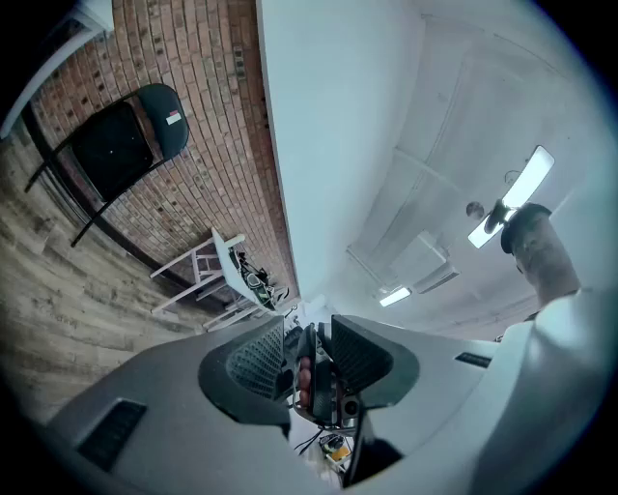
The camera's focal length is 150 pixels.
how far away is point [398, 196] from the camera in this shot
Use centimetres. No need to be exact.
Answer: about 198 cm
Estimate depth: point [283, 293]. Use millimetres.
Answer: about 2591 mm
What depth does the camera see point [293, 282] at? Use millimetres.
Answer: about 3221 mm
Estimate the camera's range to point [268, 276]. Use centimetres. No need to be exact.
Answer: about 235 cm
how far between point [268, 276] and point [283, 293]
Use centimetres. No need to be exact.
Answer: about 49 cm
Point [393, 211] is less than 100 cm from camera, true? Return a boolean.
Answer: false
